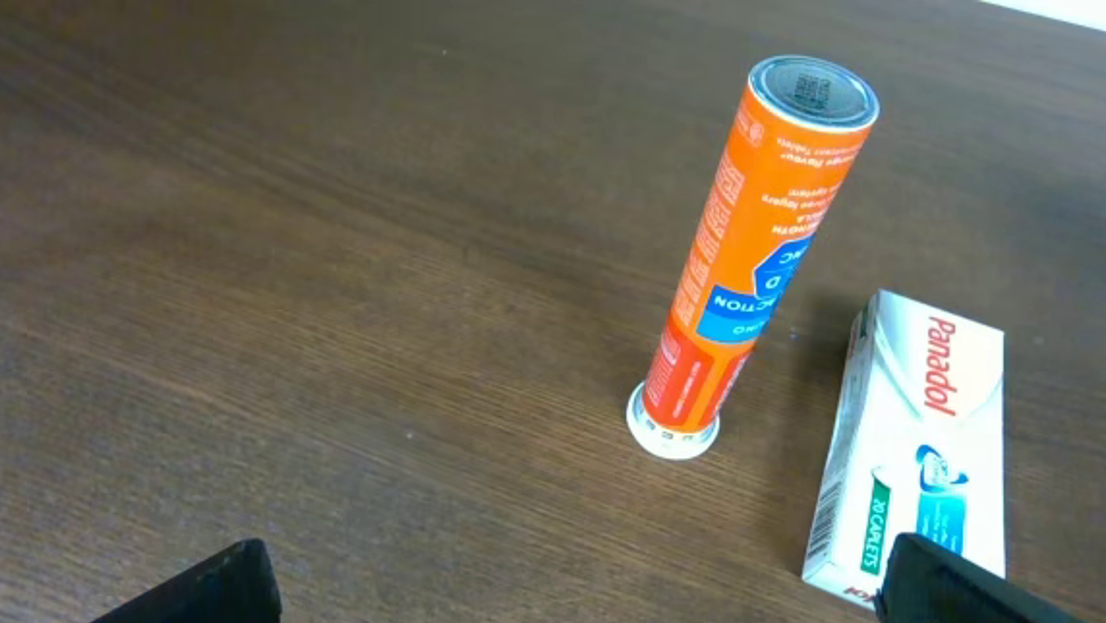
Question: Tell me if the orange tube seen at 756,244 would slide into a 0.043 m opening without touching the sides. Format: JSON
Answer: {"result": true}

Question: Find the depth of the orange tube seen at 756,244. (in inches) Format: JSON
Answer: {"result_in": 5.9}

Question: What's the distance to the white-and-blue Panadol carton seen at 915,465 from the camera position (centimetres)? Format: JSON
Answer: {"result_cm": 20.7}

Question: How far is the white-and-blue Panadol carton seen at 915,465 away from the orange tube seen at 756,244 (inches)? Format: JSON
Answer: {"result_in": 4.3}

